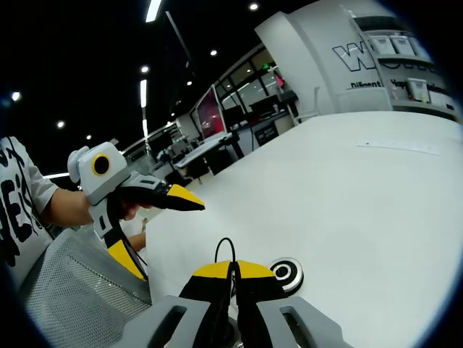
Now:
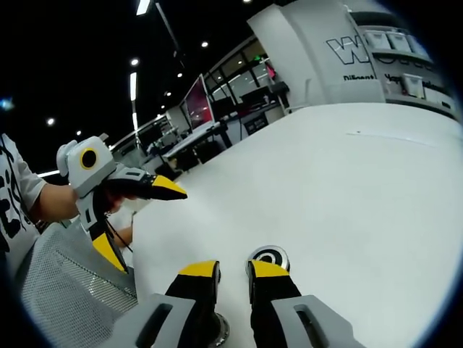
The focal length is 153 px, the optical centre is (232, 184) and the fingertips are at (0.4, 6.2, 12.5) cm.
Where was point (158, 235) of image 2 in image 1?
[172, 243]
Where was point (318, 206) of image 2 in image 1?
[329, 219]
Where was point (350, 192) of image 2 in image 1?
[358, 205]
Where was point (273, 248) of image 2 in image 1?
[289, 259]
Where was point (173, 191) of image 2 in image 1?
[189, 201]
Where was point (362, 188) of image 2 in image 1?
[370, 201]
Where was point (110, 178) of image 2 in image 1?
[123, 186]
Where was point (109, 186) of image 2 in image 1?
[123, 194]
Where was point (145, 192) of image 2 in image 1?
[161, 201]
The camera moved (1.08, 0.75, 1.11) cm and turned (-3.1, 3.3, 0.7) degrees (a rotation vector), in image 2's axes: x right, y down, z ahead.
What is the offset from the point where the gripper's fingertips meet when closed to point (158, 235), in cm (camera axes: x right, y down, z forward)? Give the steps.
Match in image 1: (172, 243)
Lens distortion: too large to triangulate
Depth by eye ≈ 28.0 cm
Right of the camera ≈ -15.6 cm
Down from the camera ≈ 10.5 cm
From the fingertips = (right, down, depth) - fingertips = (-15.6, 10.5, 28.0) - (0.4, 6.2, 12.5) = (-16.0, 4.3, 15.5) cm
If I closed now, would that point be between the fingertips? no
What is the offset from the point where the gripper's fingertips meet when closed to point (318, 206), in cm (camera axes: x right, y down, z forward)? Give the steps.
Match in image 1: (329, 219)
Lens distortion: too large to triangulate
Depth by eye ≈ 17.9 cm
Right of the camera ≈ 11.3 cm
Down from the camera ≈ 2.8 cm
From the fingertips = (right, down, depth) - fingertips = (11.3, 2.8, 17.9) - (0.4, 6.2, 12.5) = (10.9, -3.4, 5.4) cm
If I closed now, would that point be between the fingertips? no
